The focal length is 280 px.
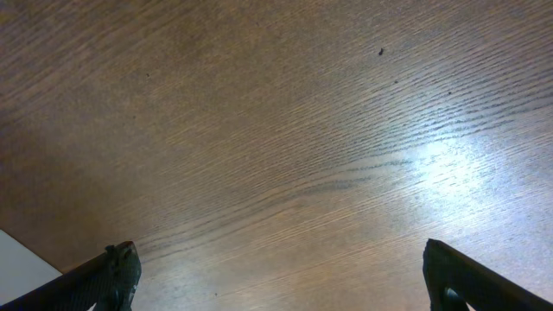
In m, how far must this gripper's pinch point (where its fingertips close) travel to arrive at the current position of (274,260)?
0.19

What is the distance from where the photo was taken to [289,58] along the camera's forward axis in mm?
190

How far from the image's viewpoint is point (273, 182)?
23.4 centimetres

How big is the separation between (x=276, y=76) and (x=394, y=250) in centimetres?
19.7

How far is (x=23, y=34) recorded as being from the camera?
187 mm

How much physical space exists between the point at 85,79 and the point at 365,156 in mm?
216

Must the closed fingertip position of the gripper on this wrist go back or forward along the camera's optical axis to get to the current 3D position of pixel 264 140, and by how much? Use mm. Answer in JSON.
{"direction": "forward", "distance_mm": 123}

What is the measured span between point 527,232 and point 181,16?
0.34m

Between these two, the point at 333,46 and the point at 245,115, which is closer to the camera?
the point at 333,46

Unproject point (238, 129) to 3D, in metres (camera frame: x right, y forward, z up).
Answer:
(-0.027, 0.213, 0.019)

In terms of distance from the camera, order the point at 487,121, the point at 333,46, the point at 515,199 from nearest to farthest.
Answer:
the point at 333,46 → the point at 487,121 → the point at 515,199

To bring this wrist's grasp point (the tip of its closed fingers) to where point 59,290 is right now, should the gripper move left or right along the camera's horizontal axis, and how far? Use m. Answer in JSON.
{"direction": "left", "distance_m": 0.048}

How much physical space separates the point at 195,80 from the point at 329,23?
0.10 m

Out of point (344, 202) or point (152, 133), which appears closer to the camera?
point (152, 133)

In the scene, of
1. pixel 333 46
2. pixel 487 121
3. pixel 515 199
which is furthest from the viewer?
pixel 515 199

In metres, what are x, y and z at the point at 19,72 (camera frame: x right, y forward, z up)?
(-0.181, 0.198, 0.059)

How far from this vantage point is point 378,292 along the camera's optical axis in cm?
29.2

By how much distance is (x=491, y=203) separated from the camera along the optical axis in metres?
0.24

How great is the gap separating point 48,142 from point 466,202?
0.35 metres

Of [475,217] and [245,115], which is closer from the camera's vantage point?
[245,115]

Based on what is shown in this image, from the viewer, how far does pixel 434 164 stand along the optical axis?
0.735 ft

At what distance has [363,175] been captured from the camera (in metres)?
0.23

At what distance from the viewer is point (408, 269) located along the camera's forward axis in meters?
0.28

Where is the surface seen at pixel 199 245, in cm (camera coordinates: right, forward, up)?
(-7.1, 26.7, -8.7)

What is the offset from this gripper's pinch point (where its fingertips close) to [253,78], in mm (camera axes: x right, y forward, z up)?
(-14, 102, 88)

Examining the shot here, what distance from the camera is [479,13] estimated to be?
176 millimetres

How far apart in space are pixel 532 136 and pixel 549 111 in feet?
0.06
